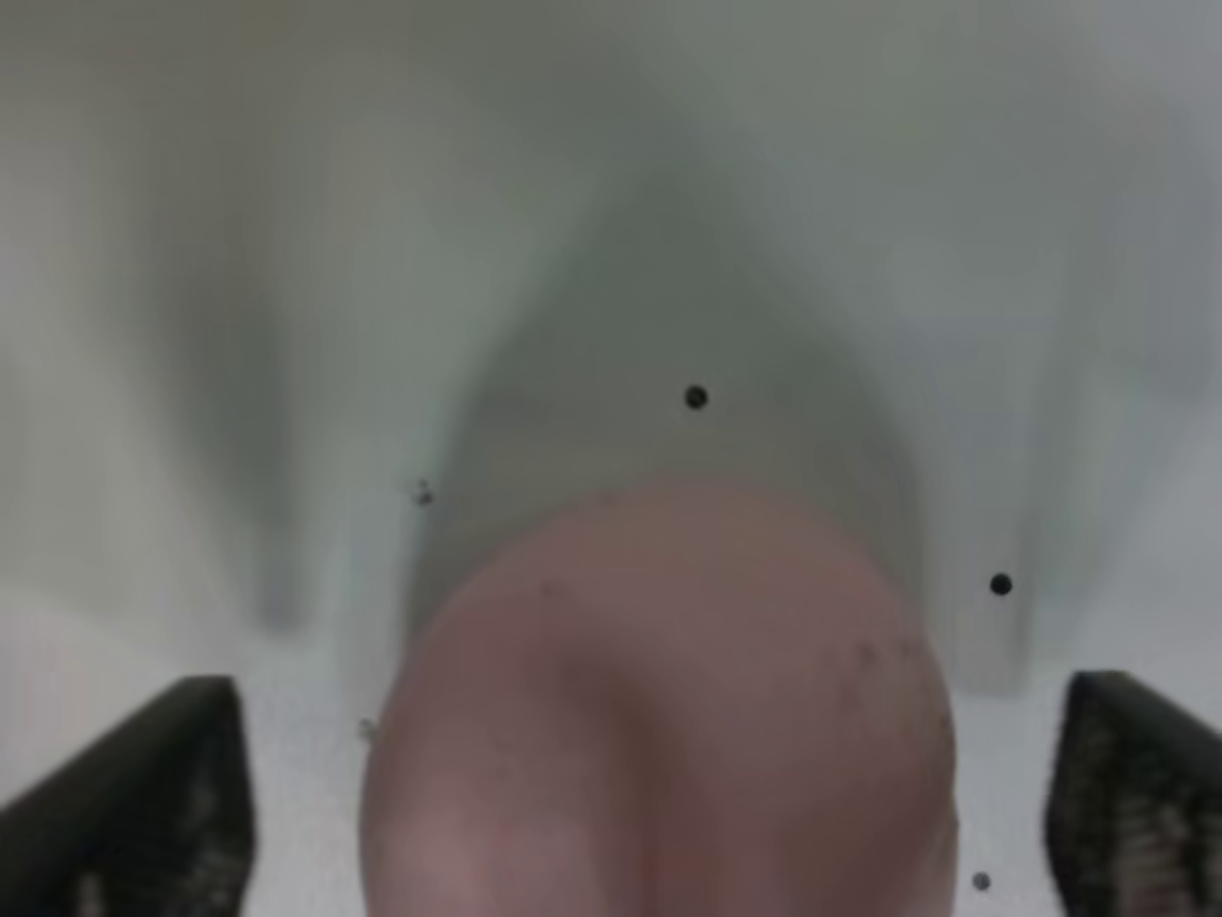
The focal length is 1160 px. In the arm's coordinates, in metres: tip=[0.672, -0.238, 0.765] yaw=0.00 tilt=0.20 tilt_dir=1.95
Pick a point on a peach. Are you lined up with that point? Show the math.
Peach: pixel (659, 707)
Spot straight below the gripper: (639, 749)
Offset right in the picture ≈ 0.002 m
Offset up in the picture ≈ 0.008 m
Picture right, in the arm's axes = (cos(yaw), sin(yaw)) = (cos(0.00), sin(0.00)) = (1.000, 0.000)
Picture up, in the arm's axes = (-sin(yaw), cos(yaw)) = (0.000, 1.000)
Move = offset right * picture right + offset up * picture up = 0.002 * (1.000, 0.000) + 0.008 * (0.000, 1.000) = (0.002, 0.008) m
New position = tip + move = (0.672, -0.238) + (0.002, 0.008) = (0.674, -0.230) m
Distance to move = sqrt(0.002^2 + 0.008^2) = 0.008 m
Lined up (within 0.02 m)? 0.008 < 0.02, so yes
